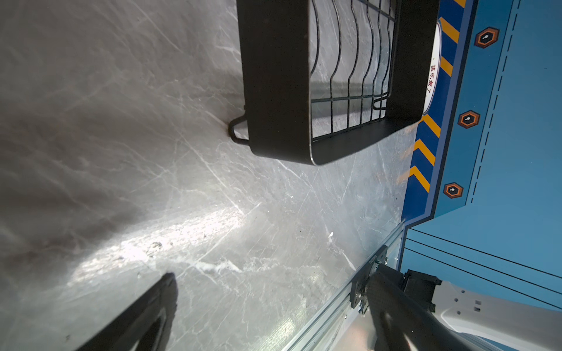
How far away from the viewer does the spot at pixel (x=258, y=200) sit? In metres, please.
0.185
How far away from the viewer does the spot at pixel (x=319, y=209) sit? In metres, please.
0.266
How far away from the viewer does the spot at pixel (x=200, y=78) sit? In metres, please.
0.129
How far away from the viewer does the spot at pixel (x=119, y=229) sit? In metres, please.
0.113
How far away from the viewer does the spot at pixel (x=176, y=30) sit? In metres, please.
0.115
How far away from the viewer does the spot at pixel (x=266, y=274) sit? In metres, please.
0.213
